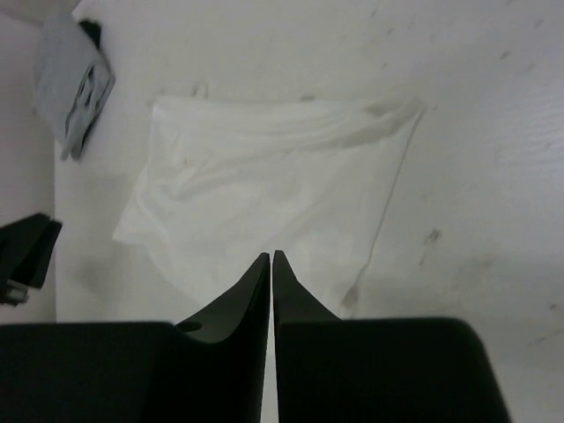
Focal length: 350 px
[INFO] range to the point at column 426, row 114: 22 cm
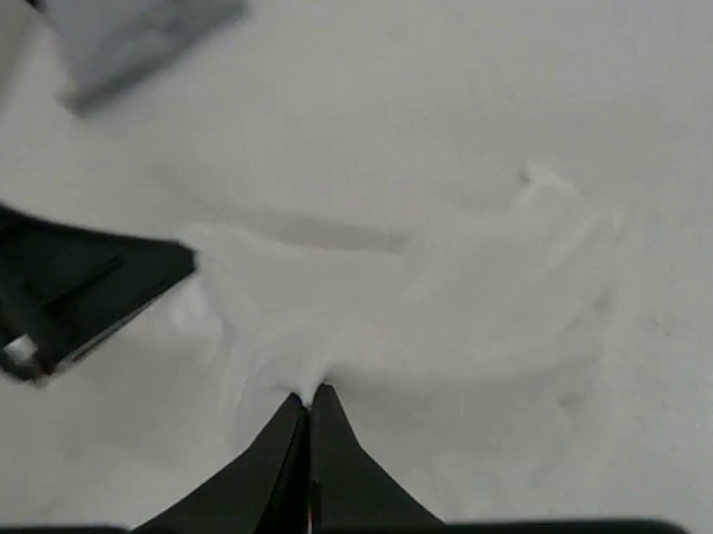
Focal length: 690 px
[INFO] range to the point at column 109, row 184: 54 cm
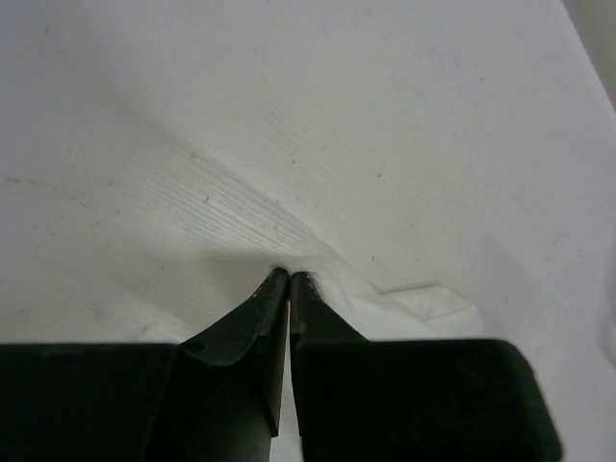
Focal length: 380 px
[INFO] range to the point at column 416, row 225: 32 cm
